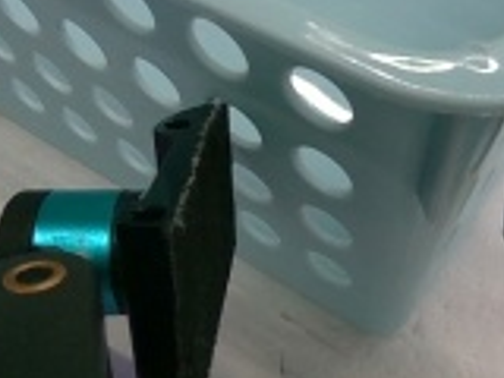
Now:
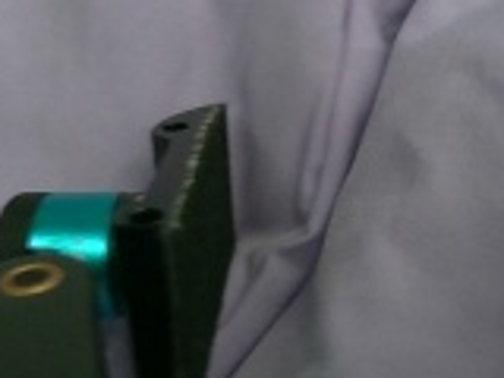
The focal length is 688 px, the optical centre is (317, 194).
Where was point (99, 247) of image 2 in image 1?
moved
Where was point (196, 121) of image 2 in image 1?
on the gripper
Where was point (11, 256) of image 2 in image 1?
on the gripper
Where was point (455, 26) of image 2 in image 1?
out of view
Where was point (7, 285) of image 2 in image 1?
on the gripper
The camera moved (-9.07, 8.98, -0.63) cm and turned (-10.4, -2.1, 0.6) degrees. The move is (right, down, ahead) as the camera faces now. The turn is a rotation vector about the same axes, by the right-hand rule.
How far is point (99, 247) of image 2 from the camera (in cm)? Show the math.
In image 1: it moved, so can't triangulate
Depth ≈ 7.2 cm
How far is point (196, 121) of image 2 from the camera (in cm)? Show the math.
In image 1: it moves with the camera, so can't triangulate
Depth ≈ 8.9 cm
